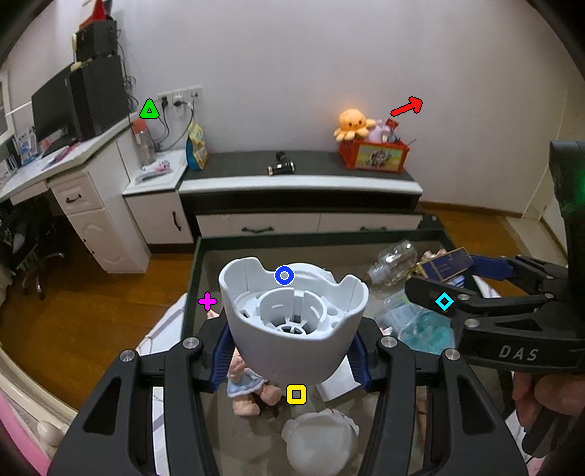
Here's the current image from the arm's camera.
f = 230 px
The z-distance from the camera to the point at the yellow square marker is 16 cm.
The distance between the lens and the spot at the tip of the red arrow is 97 cm.
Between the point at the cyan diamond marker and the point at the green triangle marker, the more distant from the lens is the point at the green triangle marker.
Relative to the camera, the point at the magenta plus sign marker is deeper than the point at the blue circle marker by 10 cm.
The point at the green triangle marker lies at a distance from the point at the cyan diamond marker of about 137 cm.
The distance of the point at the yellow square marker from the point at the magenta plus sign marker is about 12 cm.
